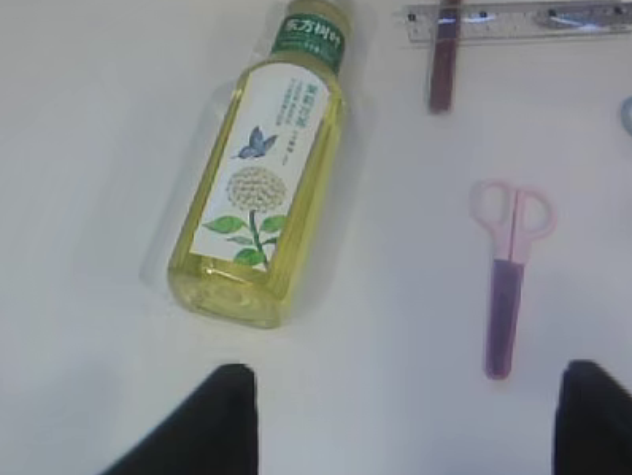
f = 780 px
Query: Camera-to-spot at pixel 553,26 range? Answer in a sentence.
Result: The spot at pixel 553,26 lies at roughly 52.5 centimetres from the camera.
Query: Would the spot at pixel 515,19 be more than 31 centimetres from the camera in this shot? Write 1 for yes and 0 for no.
Result: 1
Query: Out of the spot at pixel 34,305 and the spot at pixel 150,0, which one is the farther away? Answer in a sentence.
Result: Ranking the spot at pixel 34,305 and the spot at pixel 150,0 by depth, the farther comes out as the spot at pixel 150,0.
Query: 20 centimetres: is the spot at pixel 227,256 farther than that from the camera? Write 1 for yes and 0 for no.
Result: 1
Query: How far is the spot at pixel 92,56 from where the picture was taken? Answer in a sentence.
Result: The estimated depth of the spot at pixel 92,56 from the camera is 48.1 centimetres.
